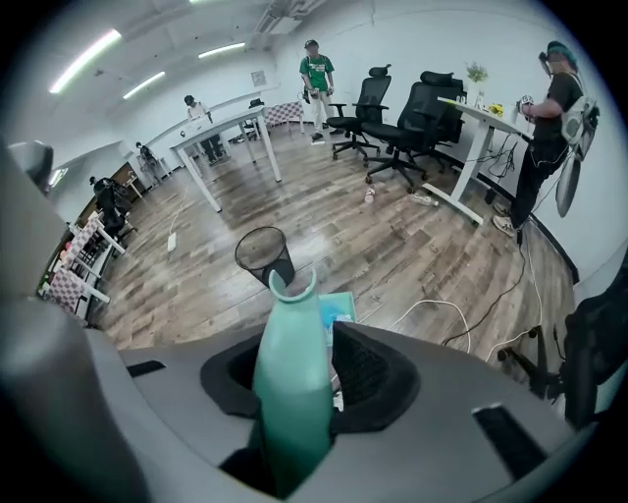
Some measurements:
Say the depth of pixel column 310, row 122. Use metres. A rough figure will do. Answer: 3.63 metres
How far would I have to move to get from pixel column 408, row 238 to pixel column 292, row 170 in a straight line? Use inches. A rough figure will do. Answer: 56 inches
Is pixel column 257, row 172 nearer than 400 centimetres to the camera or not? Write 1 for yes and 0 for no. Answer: 1
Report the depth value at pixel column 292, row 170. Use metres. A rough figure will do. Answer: 1.61 metres
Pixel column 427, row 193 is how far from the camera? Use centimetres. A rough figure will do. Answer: 107 centimetres
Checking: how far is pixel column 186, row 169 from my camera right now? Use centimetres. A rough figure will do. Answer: 306 centimetres
